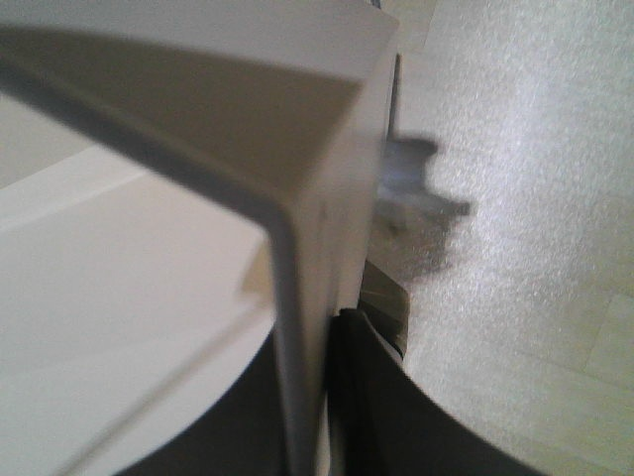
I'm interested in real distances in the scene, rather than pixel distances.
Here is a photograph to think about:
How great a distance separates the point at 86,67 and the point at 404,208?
2.404ft

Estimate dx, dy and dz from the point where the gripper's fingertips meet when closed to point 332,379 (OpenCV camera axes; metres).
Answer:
(0.003, 0.003, -0.019)

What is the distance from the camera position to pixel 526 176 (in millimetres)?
703

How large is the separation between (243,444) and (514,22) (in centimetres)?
80.7

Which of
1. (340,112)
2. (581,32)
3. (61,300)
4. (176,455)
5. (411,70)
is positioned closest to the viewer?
(176,455)

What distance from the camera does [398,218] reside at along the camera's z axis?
2.647 ft

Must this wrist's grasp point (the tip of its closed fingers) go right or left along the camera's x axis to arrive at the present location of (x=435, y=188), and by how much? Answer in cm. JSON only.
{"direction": "right", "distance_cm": 17.5}

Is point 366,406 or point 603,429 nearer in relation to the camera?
point 366,406

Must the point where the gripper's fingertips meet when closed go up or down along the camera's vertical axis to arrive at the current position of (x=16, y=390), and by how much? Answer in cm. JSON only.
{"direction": "down", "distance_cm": 5.5}

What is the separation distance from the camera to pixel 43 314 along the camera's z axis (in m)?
0.285

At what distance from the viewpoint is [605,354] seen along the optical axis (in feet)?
2.565

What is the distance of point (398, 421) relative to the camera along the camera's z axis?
7.0 centimetres

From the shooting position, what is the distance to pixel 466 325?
2.498ft

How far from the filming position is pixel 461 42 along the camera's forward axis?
0.767 m

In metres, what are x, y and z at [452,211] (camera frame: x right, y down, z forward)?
(0.198, -0.014, 0.733)

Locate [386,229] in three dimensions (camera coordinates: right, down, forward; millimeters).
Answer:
(123, 15, 889)

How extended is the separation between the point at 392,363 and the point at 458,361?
82.9cm

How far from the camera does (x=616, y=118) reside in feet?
2.469

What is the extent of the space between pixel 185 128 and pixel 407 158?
29.44 inches

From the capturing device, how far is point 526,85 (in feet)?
2.243

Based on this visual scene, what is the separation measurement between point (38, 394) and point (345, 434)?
0.227 meters

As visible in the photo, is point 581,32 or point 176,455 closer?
point 176,455

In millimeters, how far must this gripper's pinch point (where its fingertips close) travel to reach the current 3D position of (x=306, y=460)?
30

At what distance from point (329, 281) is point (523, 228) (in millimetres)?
691

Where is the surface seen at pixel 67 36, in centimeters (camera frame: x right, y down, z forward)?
(-4.0, -3.0, 7.9)

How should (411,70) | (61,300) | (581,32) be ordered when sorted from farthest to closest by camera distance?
(411,70)
(581,32)
(61,300)

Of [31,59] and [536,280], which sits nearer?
[31,59]
